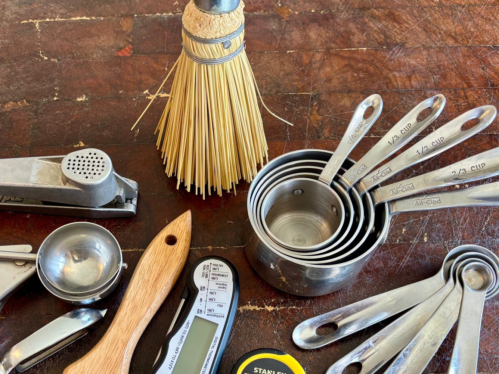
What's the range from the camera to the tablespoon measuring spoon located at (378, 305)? 0.418 m.
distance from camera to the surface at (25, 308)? 0.435 m.
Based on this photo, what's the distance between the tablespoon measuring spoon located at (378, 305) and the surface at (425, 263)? 0.057 m.
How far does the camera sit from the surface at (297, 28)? 0.535 m.
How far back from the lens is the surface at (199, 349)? 0.402 m.
